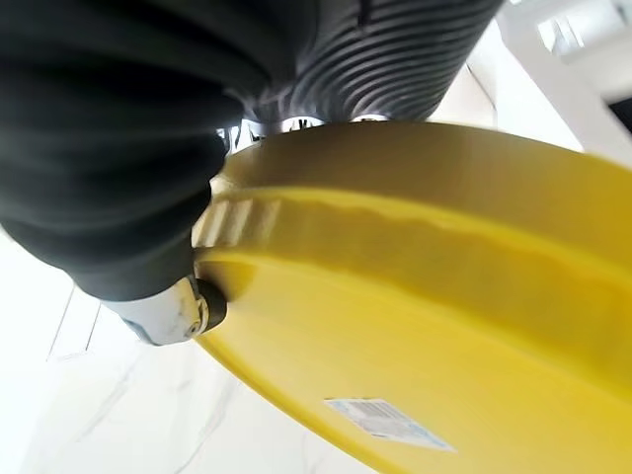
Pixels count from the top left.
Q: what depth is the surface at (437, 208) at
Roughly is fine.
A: ~0.07 meters
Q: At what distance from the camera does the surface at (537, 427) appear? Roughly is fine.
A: ~0.09 meters
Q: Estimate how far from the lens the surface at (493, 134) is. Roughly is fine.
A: ~0.07 meters
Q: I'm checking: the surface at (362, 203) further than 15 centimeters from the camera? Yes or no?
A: No
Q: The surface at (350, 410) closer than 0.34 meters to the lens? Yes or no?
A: Yes
